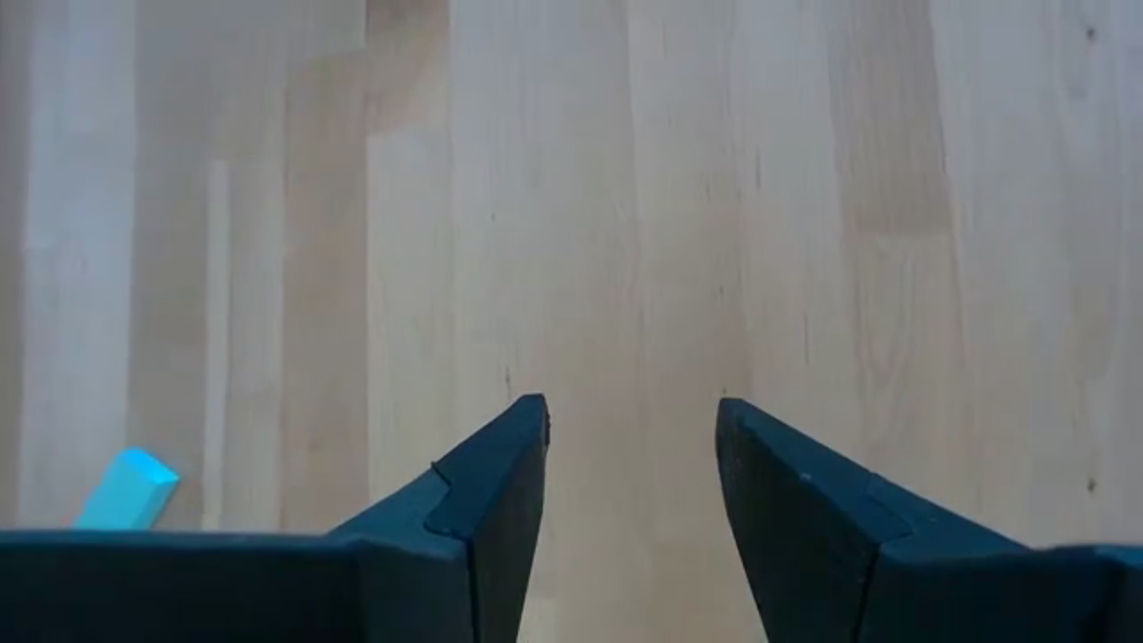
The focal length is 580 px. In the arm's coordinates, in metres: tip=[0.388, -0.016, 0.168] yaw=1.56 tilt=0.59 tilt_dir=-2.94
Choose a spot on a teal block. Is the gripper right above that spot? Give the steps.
Teal block: pixel (129, 499)
Spot straight below the gripper: (650, 448)
Gap right in the image ≈ -0.267 m
Gap up in the image ≈ -0.025 m
Image right, in the arm's axes = (cos(yaw), sin(yaw)) = (cos(1.56), sin(1.56)) = (0.011, 1.000)
Image up, in the arm's axes = (-sin(yaw), cos(yaw)) = (-1.000, 0.011)
Move = gap right × image right + gap up × image up = -0.267 × (0.011, 1.000) + (-0.025) × (-1.000, 0.011) = (0.022, -0.267) m
New position = tip + move = (0.388, -0.016) + (0.022, -0.267) = (0.410, -0.283) m
Length of the move = √(0.022² + (-0.267)²) = 0.268 m
Lined up (within 0.02 m)? 0.268 ≥ 0.02, so no
